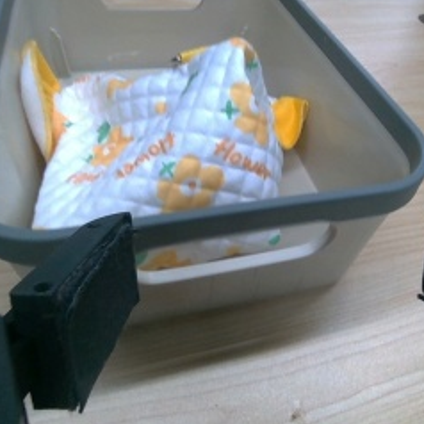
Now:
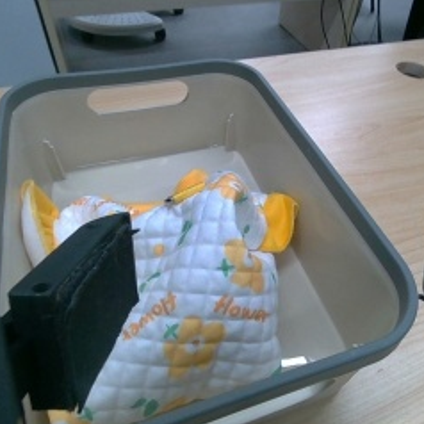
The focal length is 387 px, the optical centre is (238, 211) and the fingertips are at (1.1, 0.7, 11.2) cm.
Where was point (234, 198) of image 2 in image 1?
[244, 52]
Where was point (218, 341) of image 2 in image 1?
[215, 188]
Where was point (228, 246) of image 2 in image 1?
[235, 89]
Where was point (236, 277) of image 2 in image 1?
[239, 121]
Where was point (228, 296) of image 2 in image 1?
[230, 141]
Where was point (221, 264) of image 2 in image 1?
[226, 106]
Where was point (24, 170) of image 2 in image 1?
[27, 33]
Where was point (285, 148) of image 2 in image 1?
[300, 49]
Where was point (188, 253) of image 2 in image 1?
[191, 97]
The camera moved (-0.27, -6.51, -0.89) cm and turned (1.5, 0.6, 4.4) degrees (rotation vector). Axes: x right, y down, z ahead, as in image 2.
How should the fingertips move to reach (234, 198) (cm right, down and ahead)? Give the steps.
Match in image 1: (244, 52)
Lens distortion: small
Without the rotation = (244, 52) rotated by (-1.5, -0.6, -4.4) degrees = (228, 64)
Disparity in y = 64 - 198 = -134 px
Pixels from centre = 64 - 211 = -147 px
Depth = (focal length * move down - pixels from centre * move ahead) / disparity = (387 * (-6.51) - (-147) * (-0.89)) / (-134) = (-2519.37 - 130.83) / (-134) = -2650.2 / (-134) = 19.8 cm
Right of the camera = (x - centre x) * depth / focal length = (234 - 238) * 19.8 / 387 = -0.2 cm
Down from the camera = (y - centre y) * depth / focal length = (198 - 211) * 19.8 / 387 = -0.7 cm
Offset = (right, down, depth) - fingertips = (-0.2, -0.7, 19.8) - (1.1, 0.7, 11.2) = (-1.3, -1.4, 8.6) cm
Would the fingertips close on that exact spot? no
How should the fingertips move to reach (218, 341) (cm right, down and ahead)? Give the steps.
Match in image 1: (215, 188)
Lens distortion: small
Without the rotation = (215, 188) rotated by (-1.5, -0.6, -4.4) degrees = (210, 200)
Disparity in y = 200 - 341 = -141 px
Pixels from centre = 200 - 211 = -11 px
Depth = (focal length * move down - pixels from centre * move ahead) / disparity = (387 * (-6.51) - (-11) * (-0.89)) / (-141) = (-2519.37 - 9.79) / (-141) = -2529.16 / (-141) = 17.9 cm
Right of the camera = (x - centre x) * depth / focal length = (218 - 238) * 17.9 / 387 = -0.9 cm
Down from the camera = (y - centre y) * depth / focal length = (341 - 211) * 17.9 / 387 = 6.0 cm
Offset = (right, down, depth) - fingertips = (-0.9, 6.0, 17.9) - (1.1, 0.7, 11.2) = (-2.0, 5.3, 6.7) cm
Would the fingertips close on that exact spot? no
